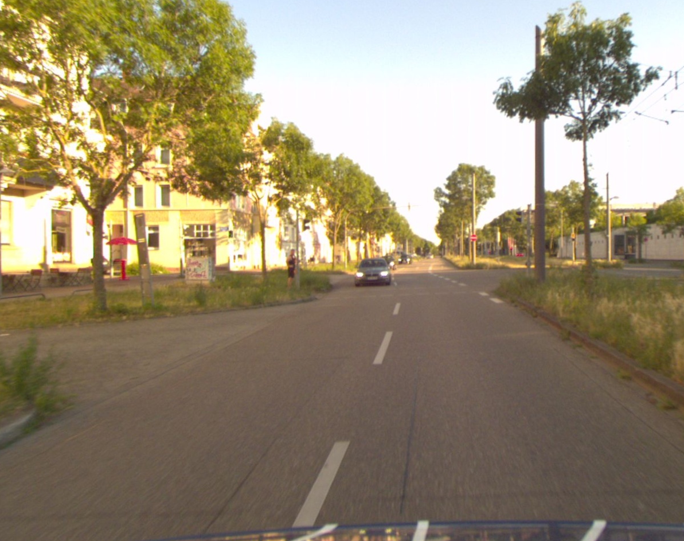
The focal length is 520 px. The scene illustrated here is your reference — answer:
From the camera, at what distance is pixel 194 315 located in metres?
14.7

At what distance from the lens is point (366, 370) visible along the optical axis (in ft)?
24.9

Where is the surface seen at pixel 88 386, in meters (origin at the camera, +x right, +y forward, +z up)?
(-3.29, 7.73, -1.56)

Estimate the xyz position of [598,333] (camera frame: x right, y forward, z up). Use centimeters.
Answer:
(404, 759, -98)

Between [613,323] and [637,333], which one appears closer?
[637,333]

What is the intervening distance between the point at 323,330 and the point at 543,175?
8.70 metres

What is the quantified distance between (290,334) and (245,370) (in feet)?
10.9

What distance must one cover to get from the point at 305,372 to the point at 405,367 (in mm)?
1451

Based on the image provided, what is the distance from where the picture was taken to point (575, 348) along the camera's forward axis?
7913 millimetres

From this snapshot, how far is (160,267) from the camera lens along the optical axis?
138 ft

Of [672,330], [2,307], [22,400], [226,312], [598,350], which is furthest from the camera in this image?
[2,307]

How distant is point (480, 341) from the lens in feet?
29.8

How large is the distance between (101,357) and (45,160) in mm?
8022

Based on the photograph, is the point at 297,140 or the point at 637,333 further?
the point at 297,140

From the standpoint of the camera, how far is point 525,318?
453 inches

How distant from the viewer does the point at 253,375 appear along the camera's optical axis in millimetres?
7808

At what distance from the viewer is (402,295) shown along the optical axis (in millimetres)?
20292

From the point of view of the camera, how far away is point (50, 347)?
35.3ft

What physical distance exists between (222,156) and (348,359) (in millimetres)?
7233

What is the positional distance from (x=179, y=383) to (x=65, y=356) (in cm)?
326

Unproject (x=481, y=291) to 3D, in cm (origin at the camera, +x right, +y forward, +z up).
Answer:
(553, 1940, -80)

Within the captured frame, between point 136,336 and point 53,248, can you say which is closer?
point 136,336

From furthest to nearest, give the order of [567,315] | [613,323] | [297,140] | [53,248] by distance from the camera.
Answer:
[53,248] > [297,140] > [567,315] > [613,323]
